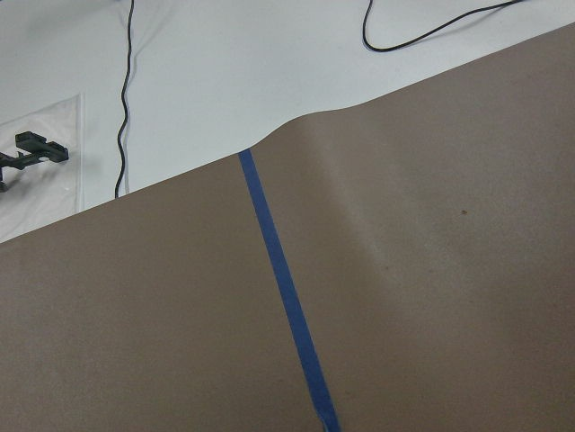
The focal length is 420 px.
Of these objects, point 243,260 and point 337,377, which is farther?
point 243,260

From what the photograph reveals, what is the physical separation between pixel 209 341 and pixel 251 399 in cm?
4.4

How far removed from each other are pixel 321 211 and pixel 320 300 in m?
0.062

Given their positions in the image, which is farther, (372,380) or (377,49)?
(377,49)

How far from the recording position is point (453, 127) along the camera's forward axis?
0.296m

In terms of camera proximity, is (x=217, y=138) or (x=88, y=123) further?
(x=88, y=123)

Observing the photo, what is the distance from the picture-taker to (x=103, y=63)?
24.27 inches

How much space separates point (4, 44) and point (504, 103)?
793mm

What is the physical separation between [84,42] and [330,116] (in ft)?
1.725

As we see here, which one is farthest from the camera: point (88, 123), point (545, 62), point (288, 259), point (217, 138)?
point (88, 123)

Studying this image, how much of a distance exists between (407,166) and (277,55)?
322 millimetres

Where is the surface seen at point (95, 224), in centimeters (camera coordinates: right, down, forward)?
(-15.0, 0.5, 32.6)

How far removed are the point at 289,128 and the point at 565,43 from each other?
21.4 cm

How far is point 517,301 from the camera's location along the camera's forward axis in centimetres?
22.8

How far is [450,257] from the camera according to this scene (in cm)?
24.9

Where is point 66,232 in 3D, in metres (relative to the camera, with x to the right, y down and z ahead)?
(-0.175, 0.011, 0.329)

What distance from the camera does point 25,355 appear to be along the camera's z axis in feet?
0.931

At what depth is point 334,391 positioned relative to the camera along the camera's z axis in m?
0.227

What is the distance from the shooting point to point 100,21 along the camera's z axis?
67.7 centimetres

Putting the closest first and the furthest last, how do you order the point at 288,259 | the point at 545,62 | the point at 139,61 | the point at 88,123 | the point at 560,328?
the point at 560,328
the point at 288,259
the point at 545,62
the point at 88,123
the point at 139,61

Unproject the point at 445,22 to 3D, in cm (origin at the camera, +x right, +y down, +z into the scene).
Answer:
(19.0, -23.7, 50.3)

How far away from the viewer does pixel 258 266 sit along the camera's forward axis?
27.6 cm

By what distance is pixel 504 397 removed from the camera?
207 mm
